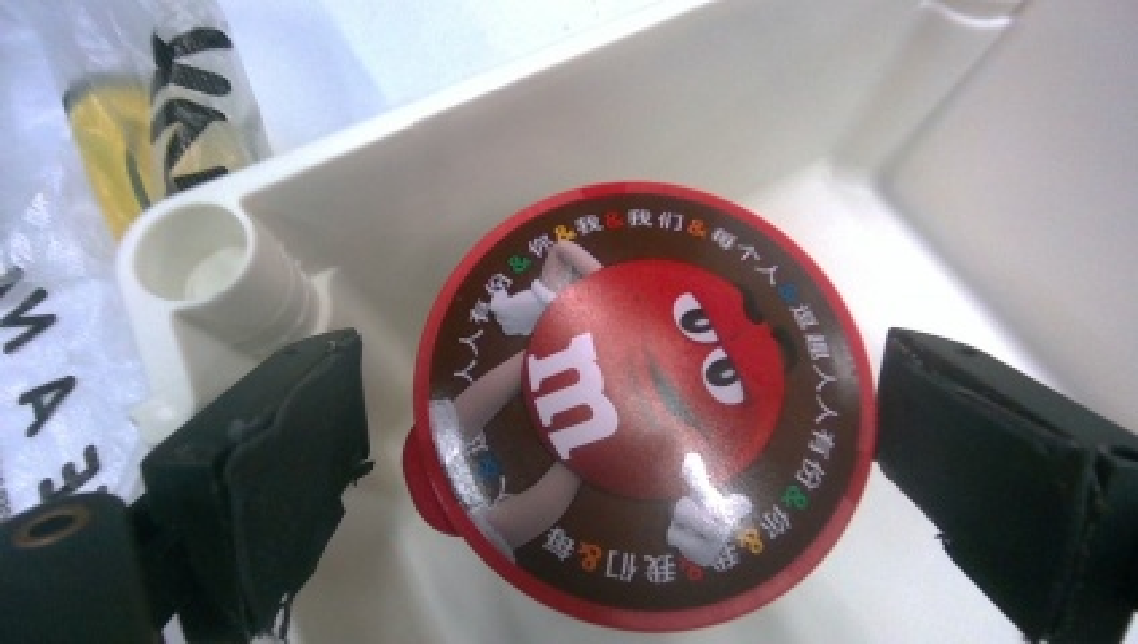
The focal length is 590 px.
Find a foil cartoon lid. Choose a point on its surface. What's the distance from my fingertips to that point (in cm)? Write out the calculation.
Where the fingertips would meet: pixel (614, 355), depth ≈ 11.2 cm
Foil cartoon lid: pixel (645, 403), depth ≈ 7.7 cm
Ahead = object depth - fingertip depth = 7.7 - 11.2 = -3.5 cm
Right of the fingertips ≈ 0.1 cm
Down from the fingertips ≈ 0.4 cm
Distance = sqrt(ahead^2 + right^2 + down^2) = sqrt((-3.5)^2 + 0.1^2 + 0.4^2) = 3.5 cm
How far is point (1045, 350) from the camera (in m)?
0.160
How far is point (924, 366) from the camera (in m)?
0.079
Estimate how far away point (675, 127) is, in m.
0.125
